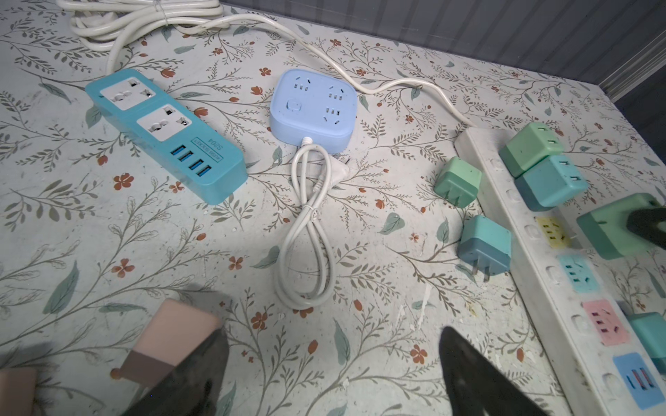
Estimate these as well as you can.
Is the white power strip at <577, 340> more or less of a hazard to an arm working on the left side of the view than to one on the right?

Less.

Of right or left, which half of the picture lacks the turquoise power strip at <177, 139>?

Right.

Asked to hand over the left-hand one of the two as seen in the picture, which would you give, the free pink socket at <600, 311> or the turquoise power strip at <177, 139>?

The turquoise power strip.

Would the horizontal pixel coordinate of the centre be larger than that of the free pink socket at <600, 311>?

No.

